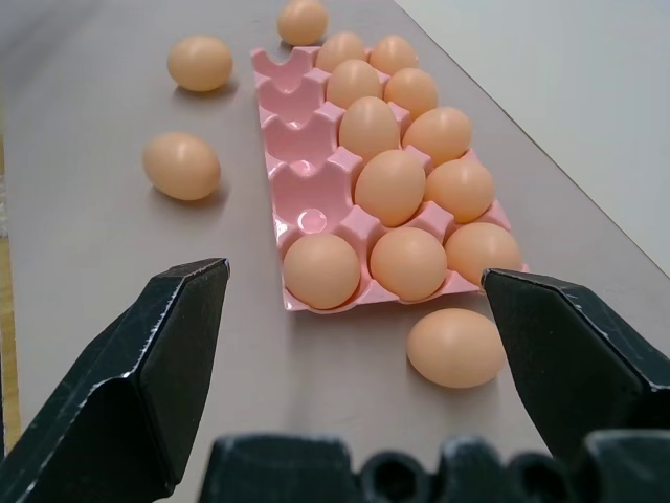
### The spot at <185, 449> is how far from the camera?
approximately 7.0cm

### What distance separates the spot at <652, 269> from the camera?
approximately 27.2cm

### I want to know how far the spot at <476, 91> is from the camera.
approximately 38.0cm

